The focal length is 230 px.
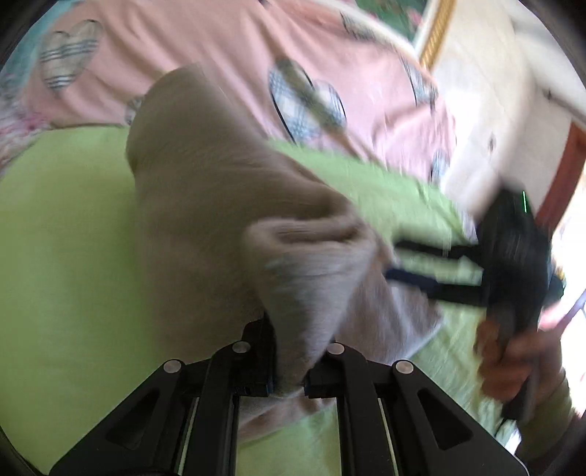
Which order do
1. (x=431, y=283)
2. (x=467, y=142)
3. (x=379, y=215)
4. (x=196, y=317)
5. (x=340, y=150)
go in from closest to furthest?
(x=196, y=317), (x=431, y=283), (x=379, y=215), (x=340, y=150), (x=467, y=142)

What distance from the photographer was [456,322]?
260 mm

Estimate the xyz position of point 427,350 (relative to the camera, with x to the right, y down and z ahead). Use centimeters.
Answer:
(16.9, 12.7, 21.1)

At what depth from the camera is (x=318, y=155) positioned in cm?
49.2

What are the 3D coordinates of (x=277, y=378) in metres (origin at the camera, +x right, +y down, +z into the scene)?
(-0.004, 0.051, 0.075)

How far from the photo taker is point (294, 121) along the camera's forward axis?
17.73 inches

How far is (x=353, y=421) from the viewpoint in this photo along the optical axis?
0.042 m

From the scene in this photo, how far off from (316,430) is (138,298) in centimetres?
18.9

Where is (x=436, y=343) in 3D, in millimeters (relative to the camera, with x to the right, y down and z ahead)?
(188, 125, 222)

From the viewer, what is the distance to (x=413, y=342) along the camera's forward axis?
0.206 m

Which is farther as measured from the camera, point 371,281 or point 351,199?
point 351,199

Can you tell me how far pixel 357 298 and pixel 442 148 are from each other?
747 mm

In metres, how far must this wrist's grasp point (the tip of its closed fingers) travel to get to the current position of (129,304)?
0.139

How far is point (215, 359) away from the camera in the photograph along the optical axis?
7.0cm

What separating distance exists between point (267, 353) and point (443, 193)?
0.898 metres

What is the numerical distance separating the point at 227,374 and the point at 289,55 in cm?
51.0

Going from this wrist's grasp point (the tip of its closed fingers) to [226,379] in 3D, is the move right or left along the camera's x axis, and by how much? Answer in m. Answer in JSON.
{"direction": "left", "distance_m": 0.019}

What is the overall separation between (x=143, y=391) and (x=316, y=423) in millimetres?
158

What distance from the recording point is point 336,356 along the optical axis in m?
0.073

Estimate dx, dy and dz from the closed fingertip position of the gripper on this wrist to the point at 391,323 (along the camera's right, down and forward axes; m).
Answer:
(0.111, 0.049, 0.084)

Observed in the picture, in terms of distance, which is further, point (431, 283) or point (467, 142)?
point (467, 142)

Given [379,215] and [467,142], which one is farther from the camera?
[467,142]

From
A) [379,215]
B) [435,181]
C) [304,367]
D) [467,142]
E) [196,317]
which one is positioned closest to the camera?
[304,367]

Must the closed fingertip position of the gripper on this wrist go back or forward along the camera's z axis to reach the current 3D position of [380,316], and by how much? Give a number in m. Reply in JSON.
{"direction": "forward", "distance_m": 0.085}

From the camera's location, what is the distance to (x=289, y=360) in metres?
0.076

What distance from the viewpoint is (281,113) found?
1.402 ft

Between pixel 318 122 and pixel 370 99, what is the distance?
0.171 meters
